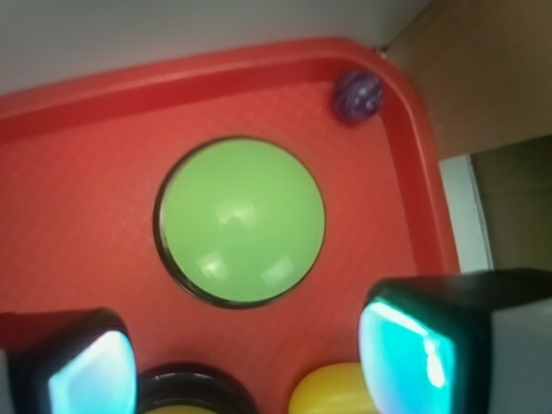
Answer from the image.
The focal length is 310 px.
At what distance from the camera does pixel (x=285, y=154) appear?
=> Around 14 centimeters.
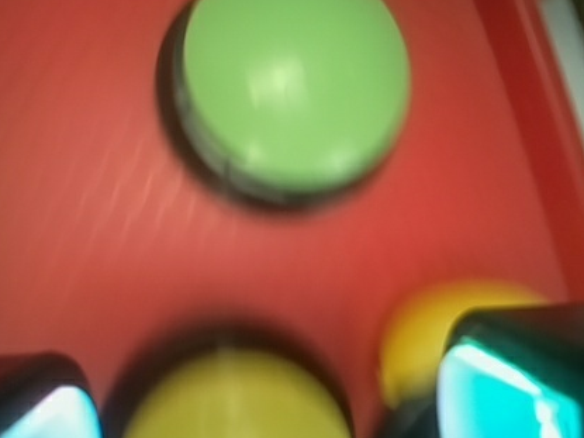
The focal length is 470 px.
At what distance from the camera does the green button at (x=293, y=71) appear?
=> Around 14 centimeters.
